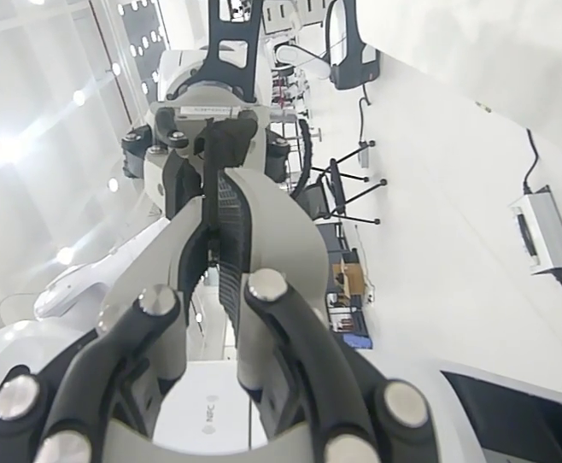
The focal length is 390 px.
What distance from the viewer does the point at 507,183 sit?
1.624m

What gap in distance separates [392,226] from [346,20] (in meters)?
1.595

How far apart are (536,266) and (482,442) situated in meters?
1.050

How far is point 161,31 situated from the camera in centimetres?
628.1

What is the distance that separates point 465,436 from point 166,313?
1.271 ft

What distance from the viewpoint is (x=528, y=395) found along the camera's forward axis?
1.751 feet

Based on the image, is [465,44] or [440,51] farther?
[440,51]

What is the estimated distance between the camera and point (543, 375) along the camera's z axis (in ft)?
5.352

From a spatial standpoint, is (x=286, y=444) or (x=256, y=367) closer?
(x=286, y=444)

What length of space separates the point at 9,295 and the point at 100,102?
3.443 metres

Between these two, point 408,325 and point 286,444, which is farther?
point 408,325

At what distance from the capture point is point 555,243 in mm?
1347

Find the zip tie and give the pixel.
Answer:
(217, 200)

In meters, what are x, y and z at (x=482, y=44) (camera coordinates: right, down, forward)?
(0.141, -0.137, 0.294)

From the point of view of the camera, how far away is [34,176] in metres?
4.760

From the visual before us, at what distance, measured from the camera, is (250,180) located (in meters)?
0.117

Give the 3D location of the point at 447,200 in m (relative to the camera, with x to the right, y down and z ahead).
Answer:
(0.843, -0.183, 2.197)

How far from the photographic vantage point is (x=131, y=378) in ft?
0.243
